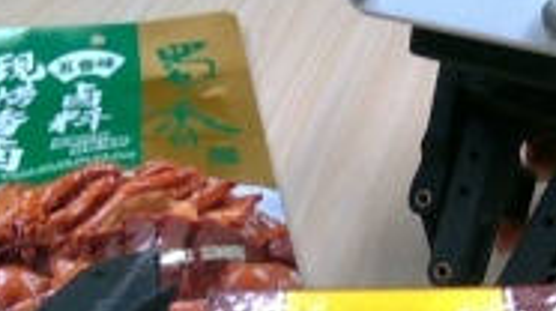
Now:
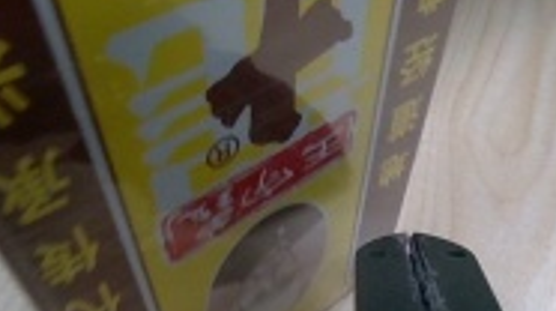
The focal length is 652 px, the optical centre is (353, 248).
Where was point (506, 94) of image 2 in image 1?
out of view
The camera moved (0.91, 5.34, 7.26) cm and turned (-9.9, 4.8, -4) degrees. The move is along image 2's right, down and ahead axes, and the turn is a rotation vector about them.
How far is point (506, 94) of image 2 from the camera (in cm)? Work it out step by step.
In image 1: out of view, so can't triangulate
Estimated depth ≈ 16.4 cm
